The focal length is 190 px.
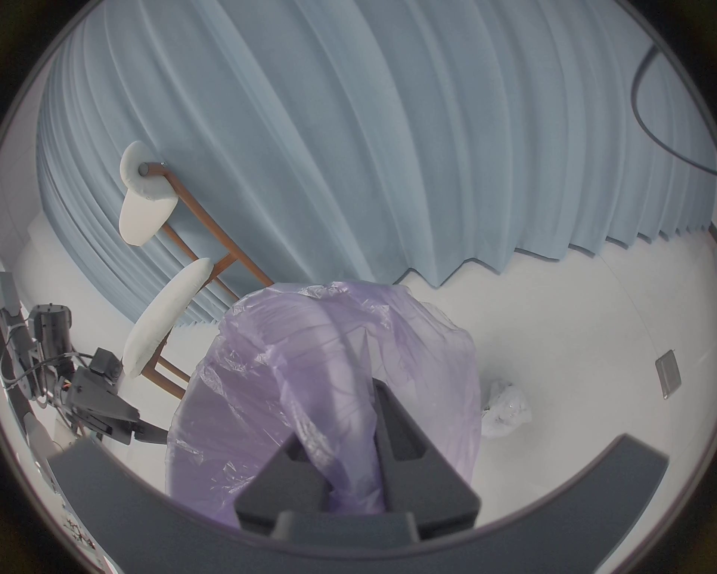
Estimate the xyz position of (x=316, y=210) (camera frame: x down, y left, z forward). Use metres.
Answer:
(-0.219, 0.120, 0.526)

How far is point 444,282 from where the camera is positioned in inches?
24.18

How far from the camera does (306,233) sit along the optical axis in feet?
1.750

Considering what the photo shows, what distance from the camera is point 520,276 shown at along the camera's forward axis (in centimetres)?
50.4

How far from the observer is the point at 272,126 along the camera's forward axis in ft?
1.169

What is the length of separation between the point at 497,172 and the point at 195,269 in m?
0.772

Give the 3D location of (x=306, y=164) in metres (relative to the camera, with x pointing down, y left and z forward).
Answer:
(-0.261, 0.111, 0.365)

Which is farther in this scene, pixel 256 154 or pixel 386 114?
pixel 256 154

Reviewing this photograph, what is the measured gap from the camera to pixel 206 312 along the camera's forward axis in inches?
38.57

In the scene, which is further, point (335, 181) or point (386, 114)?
point (335, 181)

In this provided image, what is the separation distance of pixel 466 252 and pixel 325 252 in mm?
458

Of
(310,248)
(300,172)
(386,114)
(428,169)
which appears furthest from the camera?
(310,248)

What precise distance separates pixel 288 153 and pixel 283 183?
0.249ft

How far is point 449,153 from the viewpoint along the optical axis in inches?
14.10

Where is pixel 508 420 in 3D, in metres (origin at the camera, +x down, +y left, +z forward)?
(0.259, -0.293, 0.270)

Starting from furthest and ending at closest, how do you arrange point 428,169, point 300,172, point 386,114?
point 300,172 → point 428,169 → point 386,114

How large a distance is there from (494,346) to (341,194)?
0.522 m

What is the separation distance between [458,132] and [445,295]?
1.473 feet

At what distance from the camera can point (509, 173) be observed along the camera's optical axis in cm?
33.1

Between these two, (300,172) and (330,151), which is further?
(300,172)

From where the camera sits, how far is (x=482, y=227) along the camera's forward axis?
0.491m

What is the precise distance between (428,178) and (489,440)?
22.06 inches

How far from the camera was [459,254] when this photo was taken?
56.6cm
